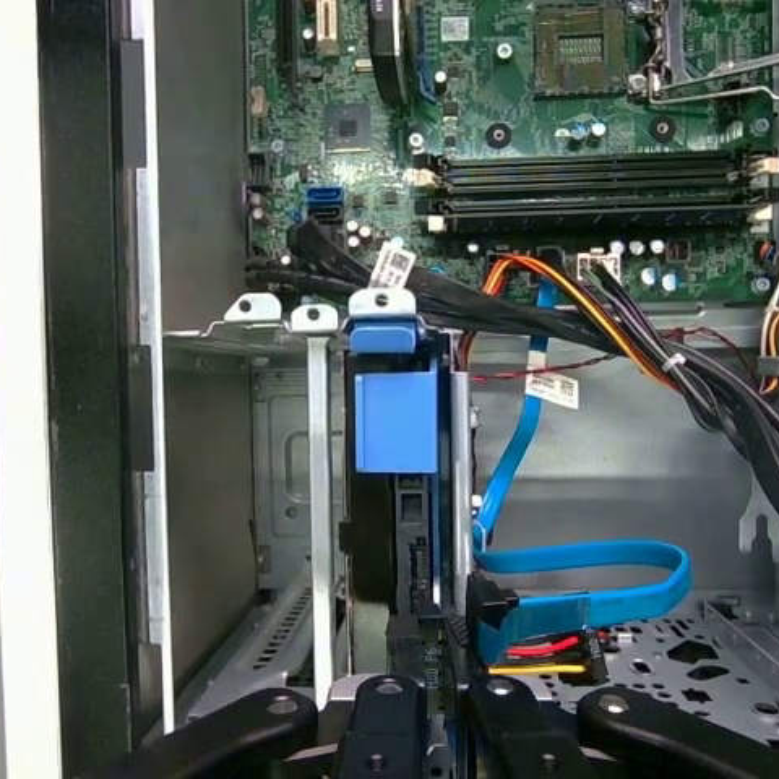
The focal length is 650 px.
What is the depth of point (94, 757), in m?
0.161
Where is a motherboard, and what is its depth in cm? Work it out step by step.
Pixel: (473, 130)
Edge pixels: (250, 151), (773, 151)
Size in pixels = 773 - 250 = 523 px
Physical size ≈ 24.2 cm
Depth = focal length * physical size / size in pixels = 650 * 24.2 / 523 = 30.1 cm
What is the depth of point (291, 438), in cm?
33.0
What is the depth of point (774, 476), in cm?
20.5
